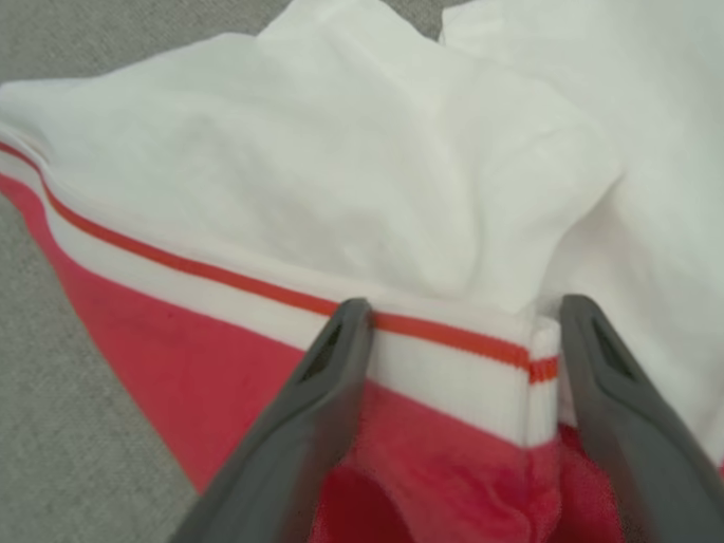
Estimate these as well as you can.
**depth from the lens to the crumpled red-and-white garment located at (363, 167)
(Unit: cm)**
Approximately 12.7 centimeters.

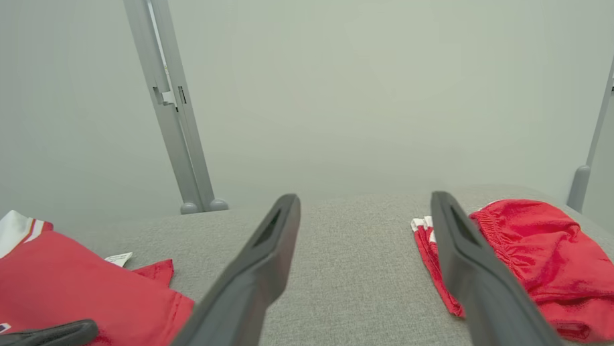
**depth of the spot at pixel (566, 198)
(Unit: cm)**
Approximately 80.7 centimeters.

